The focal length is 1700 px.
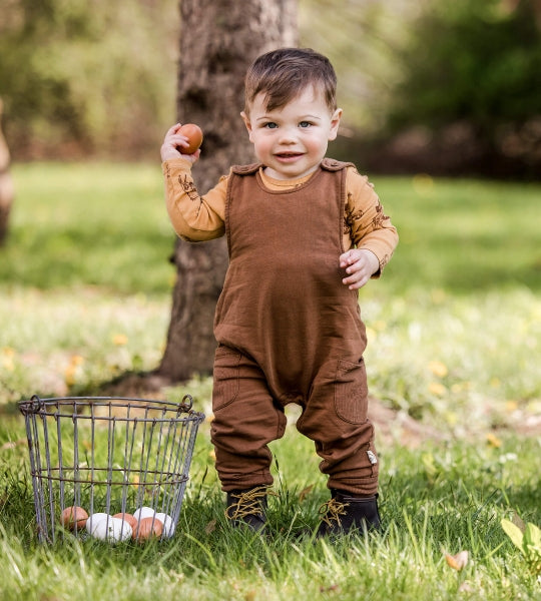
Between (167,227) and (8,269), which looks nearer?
(8,269)

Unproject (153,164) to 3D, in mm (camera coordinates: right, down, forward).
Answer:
(-2774, -3226, 40298)

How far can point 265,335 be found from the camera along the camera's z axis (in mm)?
4858

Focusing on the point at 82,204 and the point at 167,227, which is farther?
the point at 82,204

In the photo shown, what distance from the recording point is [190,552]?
4471 mm

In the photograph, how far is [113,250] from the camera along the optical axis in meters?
16.0

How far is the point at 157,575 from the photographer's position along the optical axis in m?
4.15

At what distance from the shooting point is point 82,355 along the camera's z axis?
31.5 feet

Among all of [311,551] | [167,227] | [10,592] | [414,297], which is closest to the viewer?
[10,592]

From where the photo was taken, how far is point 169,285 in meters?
13.8

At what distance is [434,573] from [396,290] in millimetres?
9748

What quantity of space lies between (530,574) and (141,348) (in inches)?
219

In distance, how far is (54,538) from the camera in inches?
175

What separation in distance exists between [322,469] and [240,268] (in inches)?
26.9

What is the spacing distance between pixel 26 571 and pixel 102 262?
11.1 metres

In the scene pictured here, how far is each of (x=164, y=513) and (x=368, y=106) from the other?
37816 mm

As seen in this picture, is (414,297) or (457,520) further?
(414,297)

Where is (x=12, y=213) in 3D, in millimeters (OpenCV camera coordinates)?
(-2990, -1004, 19652)

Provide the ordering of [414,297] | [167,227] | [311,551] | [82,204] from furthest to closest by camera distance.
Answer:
1. [82,204]
2. [167,227]
3. [414,297]
4. [311,551]

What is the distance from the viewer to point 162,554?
4446mm

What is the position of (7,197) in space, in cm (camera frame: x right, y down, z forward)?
(-246, -96, 1585)

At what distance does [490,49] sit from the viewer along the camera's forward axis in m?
40.2

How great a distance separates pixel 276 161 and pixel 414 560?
1.23m
